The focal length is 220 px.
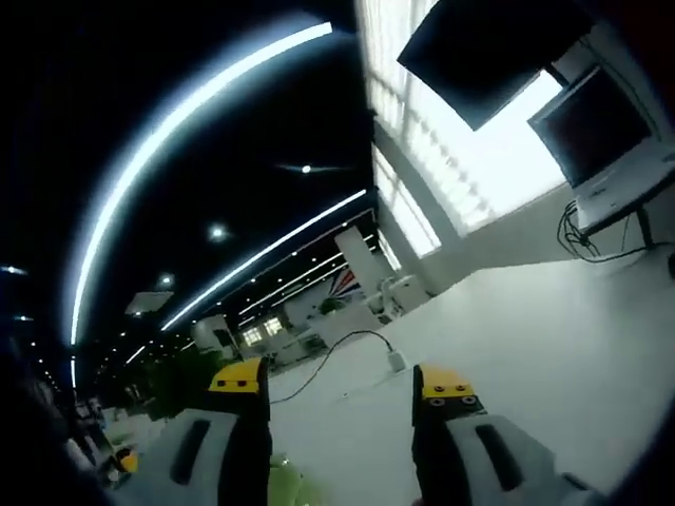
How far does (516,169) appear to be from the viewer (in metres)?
0.889

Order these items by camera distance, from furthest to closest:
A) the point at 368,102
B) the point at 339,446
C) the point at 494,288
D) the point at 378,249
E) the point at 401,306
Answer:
the point at 378,249
the point at 401,306
the point at 368,102
the point at 494,288
the point at 339,446

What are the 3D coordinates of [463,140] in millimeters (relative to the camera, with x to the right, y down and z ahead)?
(749, -802, 1197)

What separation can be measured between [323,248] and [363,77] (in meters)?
3.993

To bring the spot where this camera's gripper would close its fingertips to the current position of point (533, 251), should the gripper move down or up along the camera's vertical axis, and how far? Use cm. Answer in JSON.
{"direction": "up", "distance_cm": 11.3}

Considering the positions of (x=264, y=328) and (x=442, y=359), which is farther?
(x=264, y=328)

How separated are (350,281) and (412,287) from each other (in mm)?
2197

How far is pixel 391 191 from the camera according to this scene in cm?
358.1

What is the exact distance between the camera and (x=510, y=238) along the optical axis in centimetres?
123.9

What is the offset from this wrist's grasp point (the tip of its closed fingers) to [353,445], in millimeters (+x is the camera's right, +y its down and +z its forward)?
(-7, 242, 140)

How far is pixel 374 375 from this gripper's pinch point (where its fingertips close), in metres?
0.471

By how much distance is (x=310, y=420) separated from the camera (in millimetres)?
422

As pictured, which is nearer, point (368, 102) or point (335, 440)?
point (335, 440)

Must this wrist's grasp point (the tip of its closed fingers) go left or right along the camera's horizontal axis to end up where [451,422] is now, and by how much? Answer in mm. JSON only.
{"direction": "right", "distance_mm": 22}

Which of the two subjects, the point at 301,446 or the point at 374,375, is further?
the point at 374,375

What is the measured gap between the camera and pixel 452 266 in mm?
2554

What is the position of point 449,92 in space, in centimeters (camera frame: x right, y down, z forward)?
(26.7, -45.7, 43.2)

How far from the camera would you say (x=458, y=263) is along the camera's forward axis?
2352 millimetres

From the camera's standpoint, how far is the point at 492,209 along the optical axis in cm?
131.9

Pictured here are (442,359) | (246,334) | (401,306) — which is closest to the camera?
(442,359)

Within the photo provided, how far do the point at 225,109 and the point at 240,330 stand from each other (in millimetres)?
4671

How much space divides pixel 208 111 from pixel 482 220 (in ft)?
8.826

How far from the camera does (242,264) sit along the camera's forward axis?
423.1 centimetres

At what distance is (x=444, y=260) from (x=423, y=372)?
2.924 metres

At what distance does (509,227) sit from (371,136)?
248.7 cm

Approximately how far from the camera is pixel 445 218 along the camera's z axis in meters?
2.132

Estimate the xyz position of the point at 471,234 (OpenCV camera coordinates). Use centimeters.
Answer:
(107.0, -23.3, 176.8)
